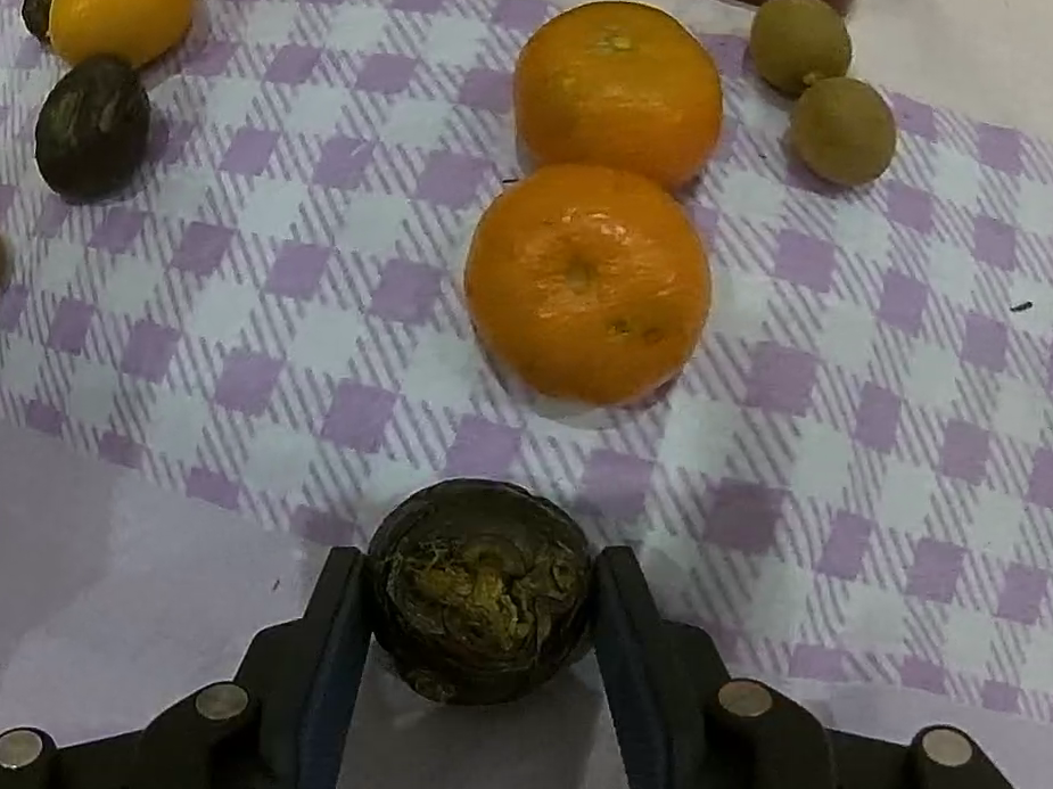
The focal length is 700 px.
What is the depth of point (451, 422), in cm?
13.6
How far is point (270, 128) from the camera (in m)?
0.156
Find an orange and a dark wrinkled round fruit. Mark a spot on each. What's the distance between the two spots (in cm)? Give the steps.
Orange: at (586, 277), depth ~ 10.6 cm
Dark wrinkled round fruit: at (93, 122), depth ~ 13.7 cm
Offset in the image plane ~ 11.5 cm
Depth offset = 13.7 - 10.6 = 3.1 cm
Distance = sqrt(offset in the image plane**2 + depth offset**2) = sqrt(11.5**2 + 3.1**2) = 11.9 cm
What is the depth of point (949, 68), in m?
0.142
